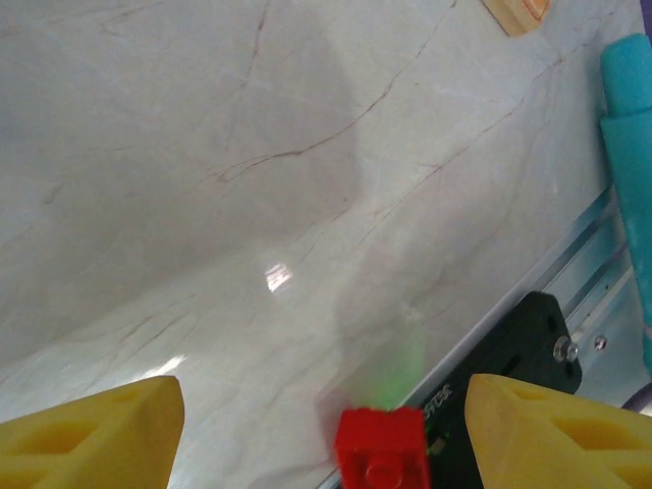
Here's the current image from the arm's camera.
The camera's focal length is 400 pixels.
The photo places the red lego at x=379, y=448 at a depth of 14 centimeters.
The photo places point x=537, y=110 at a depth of 19 centimeters.
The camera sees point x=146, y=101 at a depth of 11 centimeters.
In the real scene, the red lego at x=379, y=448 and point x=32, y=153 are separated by 14 centimeters, point to point.
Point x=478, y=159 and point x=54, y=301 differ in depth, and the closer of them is point x=54, y=301.
